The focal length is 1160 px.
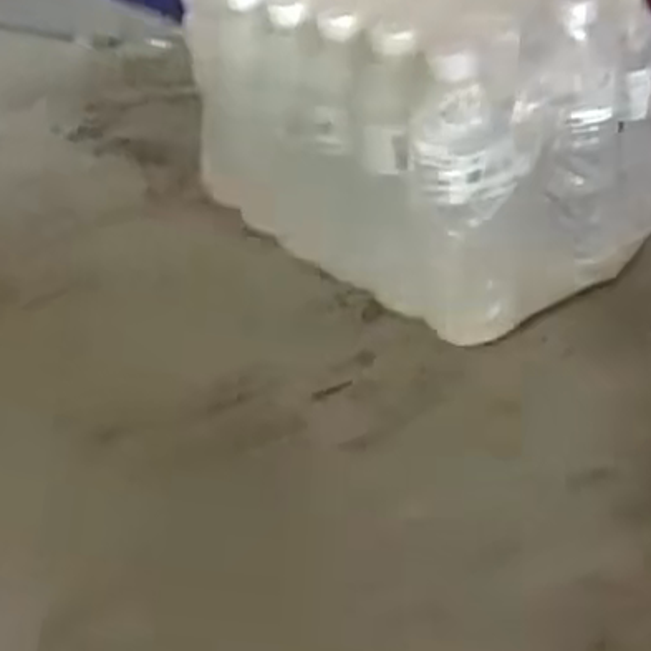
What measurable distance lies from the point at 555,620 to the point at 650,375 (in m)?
0.216

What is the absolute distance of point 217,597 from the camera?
0.669 metres

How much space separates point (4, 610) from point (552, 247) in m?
0.433

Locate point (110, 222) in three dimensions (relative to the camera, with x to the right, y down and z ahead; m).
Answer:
(-0.193, -0.093, 1.064)

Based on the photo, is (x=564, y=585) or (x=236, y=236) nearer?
(x=564, y=585)

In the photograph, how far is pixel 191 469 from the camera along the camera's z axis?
747mm

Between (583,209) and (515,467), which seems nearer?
(515,467)

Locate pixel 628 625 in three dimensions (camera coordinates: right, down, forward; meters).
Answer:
(0.159, 0.157, 0.606)

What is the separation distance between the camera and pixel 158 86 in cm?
131.2

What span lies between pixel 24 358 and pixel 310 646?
37.7 cm

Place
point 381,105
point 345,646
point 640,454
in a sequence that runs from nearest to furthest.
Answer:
1. point 345,646
2. point 640,454
3. point 381,105

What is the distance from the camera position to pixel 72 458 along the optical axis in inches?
30.55

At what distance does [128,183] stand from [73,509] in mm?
444

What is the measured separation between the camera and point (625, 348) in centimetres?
80.0

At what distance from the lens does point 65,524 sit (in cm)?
73.1

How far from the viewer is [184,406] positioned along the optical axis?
0.804 metres

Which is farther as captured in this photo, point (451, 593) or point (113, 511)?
point (113, 511)

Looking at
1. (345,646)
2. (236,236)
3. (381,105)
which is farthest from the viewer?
(236,236)

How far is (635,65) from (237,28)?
12.20 inches

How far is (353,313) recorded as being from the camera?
87.8 cm

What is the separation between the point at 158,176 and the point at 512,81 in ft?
1.524

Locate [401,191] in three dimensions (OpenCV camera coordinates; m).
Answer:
(0.054, -0.095, 0.812)

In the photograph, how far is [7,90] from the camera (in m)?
1.459
